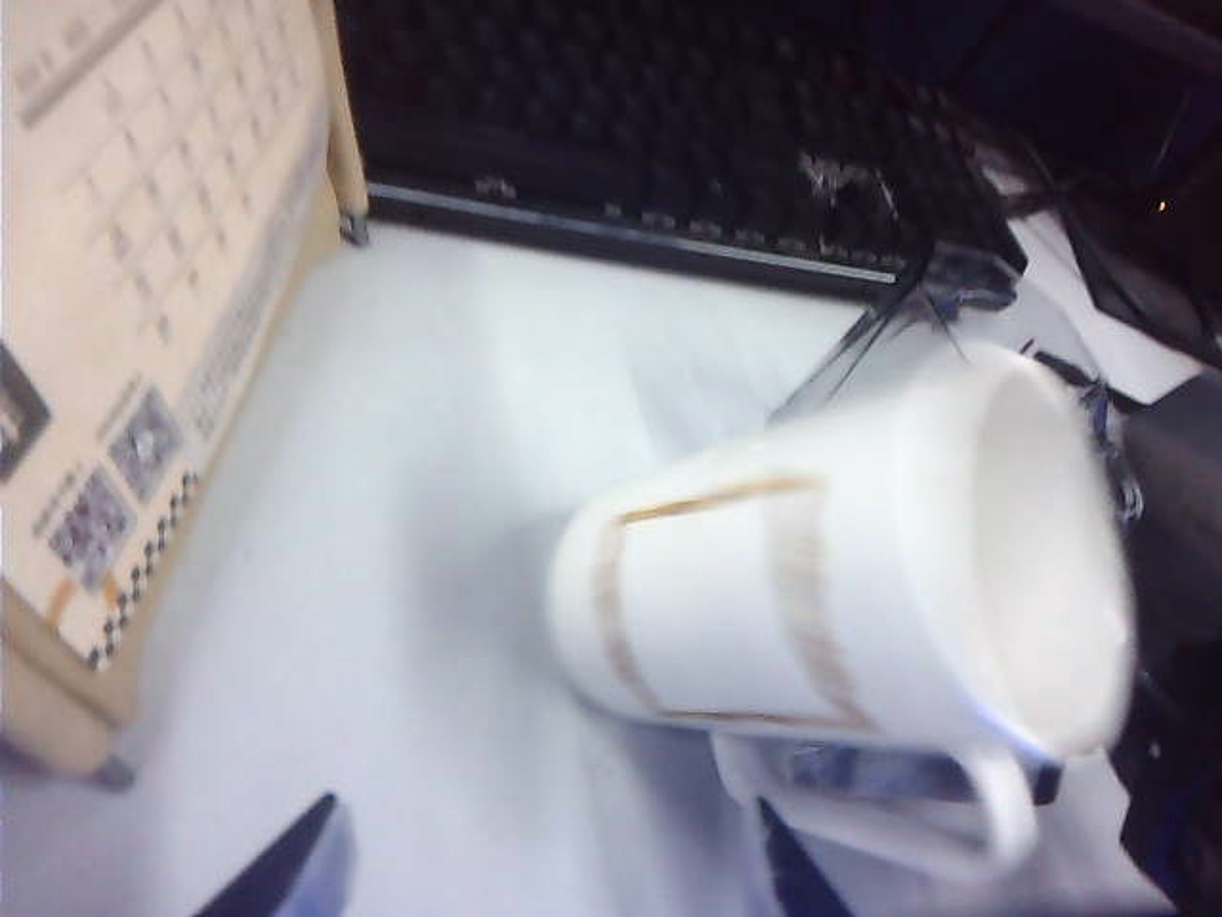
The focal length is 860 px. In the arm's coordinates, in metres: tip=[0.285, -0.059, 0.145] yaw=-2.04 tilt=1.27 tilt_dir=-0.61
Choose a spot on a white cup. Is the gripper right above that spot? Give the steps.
White cup: at (766, 591)
Going straight down, the gripper lands: below the picture
Error right in the picture ~ 0.046 m
Error up in the picture ~ 0.053 m
Picture right, in the arm's axes = (cos(yaw), sin(yaw)) = (cos(-2.04), sin(-2.04)) = (-0.452, -0.892)
Picture up, in the arm's axes = (-sin(yaw), cos(yaw)) = (0.892, -0.452)
Move = error right * picture right + error up * picture up = 0.046 * (-0.452, -0.892) + 0.053 * (0.892, -0.452) = (0.026, -0.065) m
Target = tip + move = (0.285, -0.059) + (0.026, -0.065) = (0.311, -0.124) m
Distance to move = sqrt(0.026**2 + (-0.065)**2) = 0.070 m
Lined up (within 0.02 m)? 0.070 >= 0.02, so no
